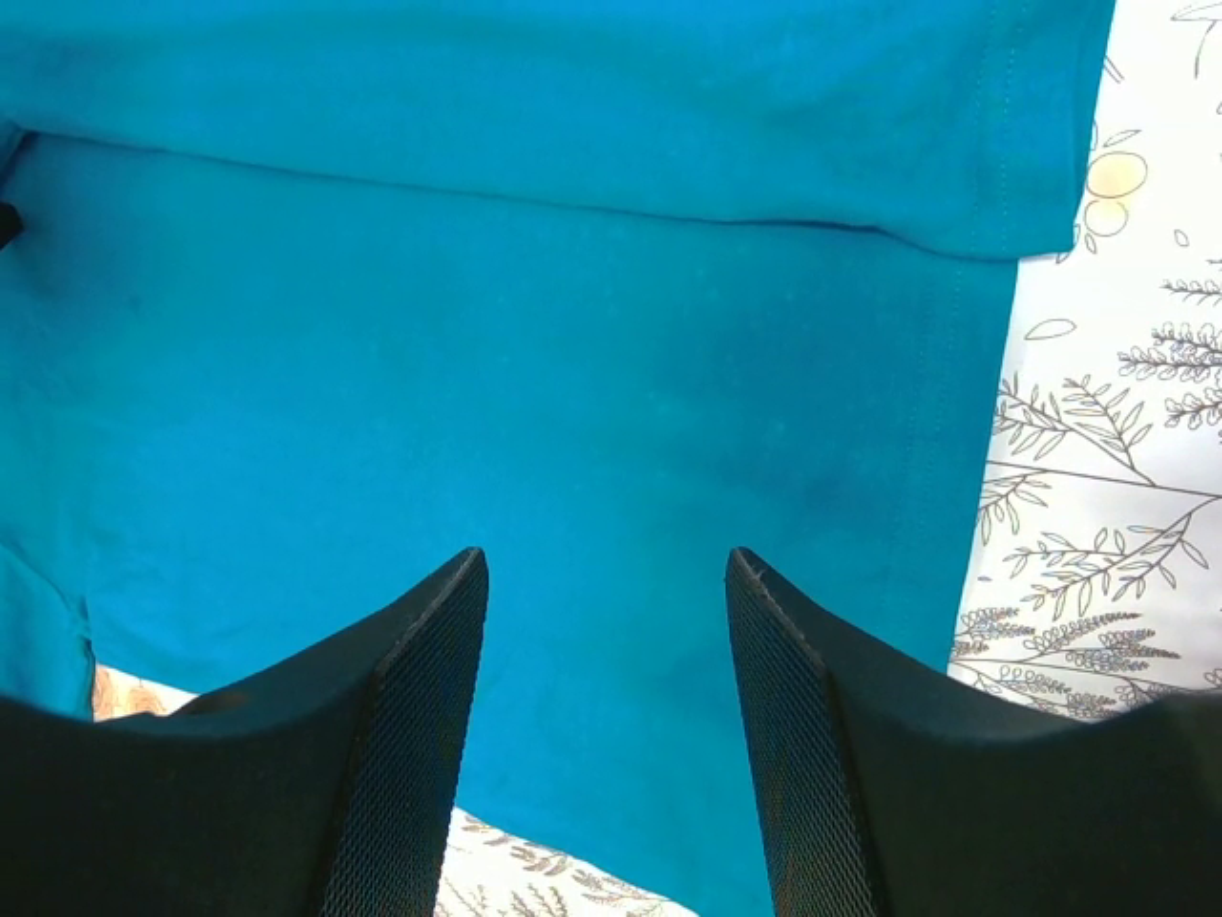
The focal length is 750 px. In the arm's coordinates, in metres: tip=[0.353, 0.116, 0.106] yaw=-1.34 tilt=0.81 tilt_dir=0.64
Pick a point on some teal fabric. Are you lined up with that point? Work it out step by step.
Teal fabric: at (608, 295)
Going straight down, the gripper lands at: (723, 488)
Offset right in the image ≈ -0.037 m
Offset up in the image ≈ 0.060 m
Image right, in the arm's axes = (cos(yaw), sin(yaw)) = (cos(-1.34), sin(-1.34)) = (0.229, -0.973)
Image up, in the arm's axes = (-sin(yaw), cos(yaw)) = (0.973, 0.229)
Move = offset right · image right + offset up · image up = -0.037 · (0.229, -0.973) + 0.060 · (0.973, 0.229) = (0.050, 0.050) m
Goal = tip + move = (0.353, 0.116) + (0.050, 0.050) = (0.403, 0.166) m
Distance to move = √(0.050² + 0.050²) = 0.071 m
Lined up (within 0.02 m)? 0.071 ≥ 0.02, so no
